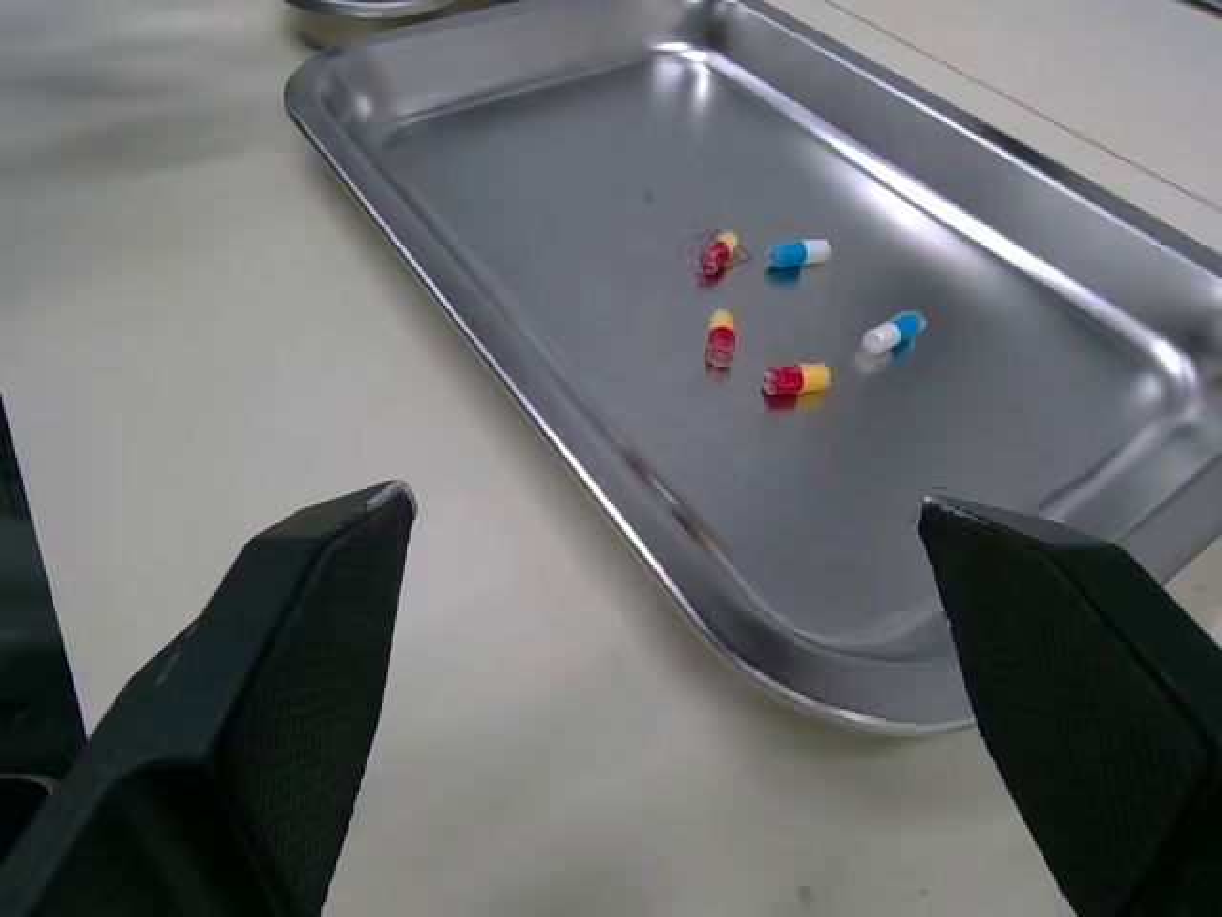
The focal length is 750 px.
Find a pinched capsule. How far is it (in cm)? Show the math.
Location: (804, 377)
Edges: (764, 379), (829, 379)
Apparent size = 829 - 764 = 65 px
Actual size: about 1.9 cm
Distance = focal length * actual size / apparent size = 750 * 1.9 / 65 = 21.9 cm
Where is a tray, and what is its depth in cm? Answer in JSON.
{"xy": [545, 151], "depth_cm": 28.4}
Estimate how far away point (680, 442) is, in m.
0.201
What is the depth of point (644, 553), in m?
0.155
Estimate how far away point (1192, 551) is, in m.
0.163
